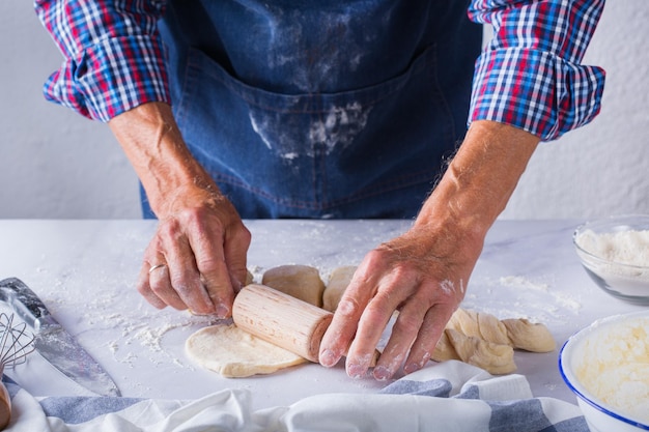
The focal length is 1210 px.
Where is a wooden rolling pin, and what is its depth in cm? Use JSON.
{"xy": [281, 319], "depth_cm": 117.8}
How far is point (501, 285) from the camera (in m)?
1.321
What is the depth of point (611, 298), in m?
1.277
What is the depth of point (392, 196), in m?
1.600
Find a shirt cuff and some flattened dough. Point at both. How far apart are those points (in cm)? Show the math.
Shirt cuff: at (535, 91), depth ≈ 128.0 cm
Flattened dough: at (236, 352), depth ≈ 119.0 cm
Difference in the image plane ≈ 40.8 cm
Depth difference = 128.0 - 119.0 = 9.0 cm
Straight-line distance = sqrt(difference in the image plane^2 + depth difference^2) = sqrt(40.8^2 + 9.0^2) = 41.8 cm
